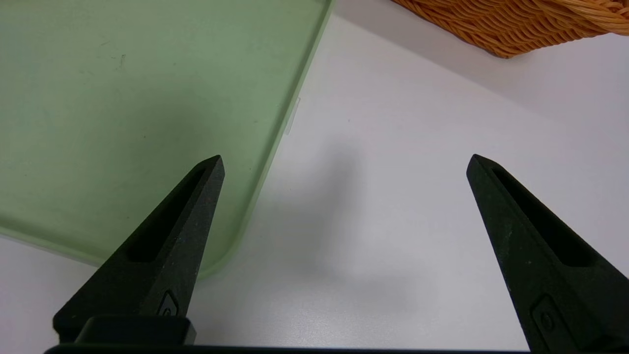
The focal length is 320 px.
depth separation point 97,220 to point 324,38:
7.7 cm.
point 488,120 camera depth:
26.7 cm.
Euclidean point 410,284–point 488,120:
15.6 cm.
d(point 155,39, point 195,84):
4.1 cm.
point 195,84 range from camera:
20.5 cm.
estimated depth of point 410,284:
20.8 cm.
